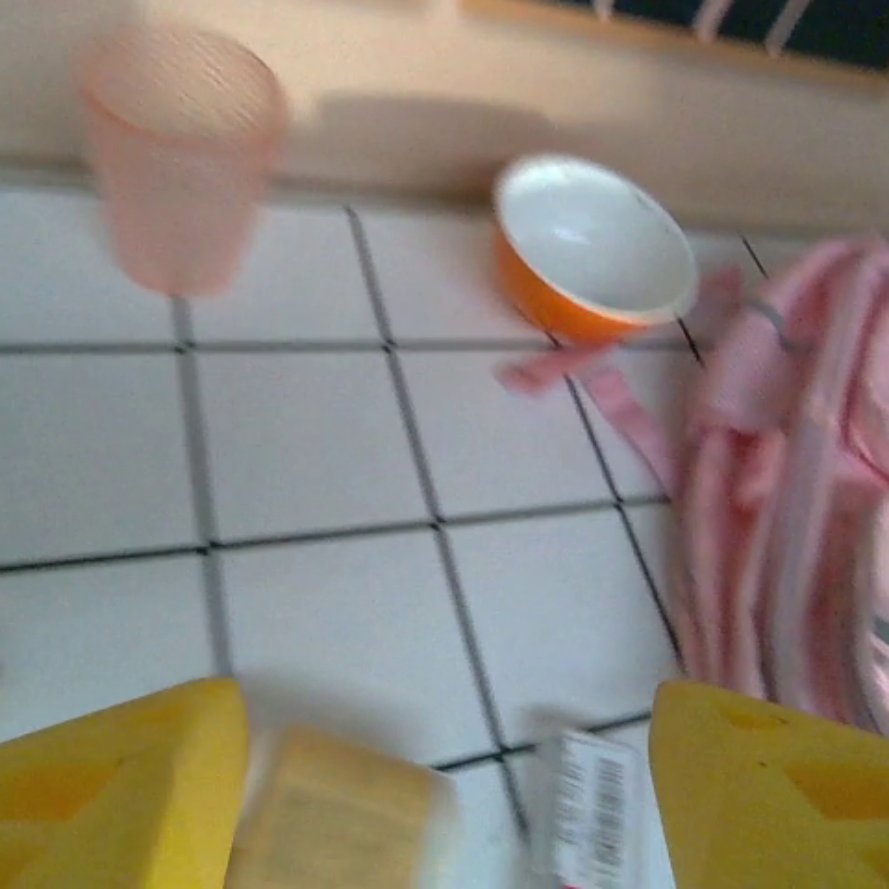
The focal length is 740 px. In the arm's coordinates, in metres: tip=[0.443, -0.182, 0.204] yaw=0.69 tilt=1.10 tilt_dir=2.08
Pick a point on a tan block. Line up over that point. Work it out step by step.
Tan block: at (338, 812)
Where the gripper would land: (273, 847)
Gap right in the picture ~ 0.018 m
Gap up in the picture ~ 0.010 m
Picture right, in the arm's axes = (cos(yaw), sin(yaw)) = (cos(0.69), sin(0.69)) = (0.771, 0.637)
Picture up, in the arm's axes = (-sin(yaw), cos(yaw)) = (-0.637, 0.771)
Move = gap right * picture right + gap up * picture up = 0.018 * (0.771, 0.637) + 0.010 * (-0.637, 0.771) = (0.008, 0.019) m
Goal = tip + move = (0.443, -0.182) + (0.008, 0.019) = (0.451, -0.163) m
Length of the move = sqrt(0.008**2 + 0.019**2) = 0.021 m
Lined up to begin with (within 0.02 m)? 0.021 >= 0.02, so no
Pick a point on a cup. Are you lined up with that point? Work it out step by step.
Cup: at (182, 156)
Where the gripper would land: (273, 847)
Gap right in the picture ~ -0.072 m
Gap up in the picture ~ 0.227 m
Picture right, in the arm's axes = (cos(yaw), sin(yaw)) = (cos(0.69), sin(0.69)) = (0.771, 0.637)
Picture up, in the arm's axes = (-sin(yaw), cos(yaw)) = (-0.637, 0.771)
Move = gap right * picture right + gap up * picture up = -0.072 * (0.771, 0.637) + 0.227 * (-0.637, 0.771) = (-0.200, 0.129) m
Goal = tip + move = (0.443, -0.182) + (-0.200, 0.129) = (0.243, -0.053) m
Length of the move = sqrt((-0.200)**2 + 0.129**2) = 0.238 m
Lined up (within 0.02 m)? 0.238 >= 0.02, so no
